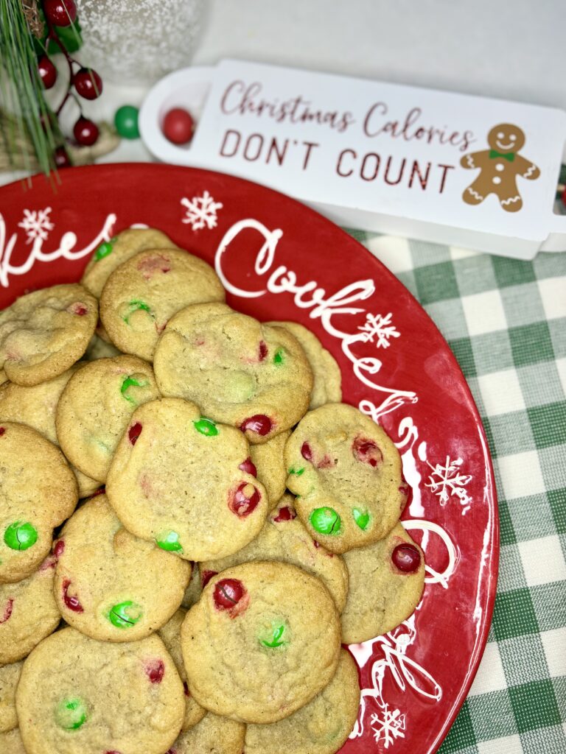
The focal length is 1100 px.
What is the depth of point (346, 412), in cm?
47.4
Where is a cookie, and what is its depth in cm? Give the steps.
Pixel: (185, 482)
Edge pixels: (130, 419), (244, 545)
Size in the image = √((244 − 130)² + (545 − 419)²) = 170 px
True size ≈ 6.8 cm
Depth = focal length × true size / size in the image = 1100 × 6.8 / 170 = 44.0 cm
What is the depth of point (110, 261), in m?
0.496
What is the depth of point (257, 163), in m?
0.526
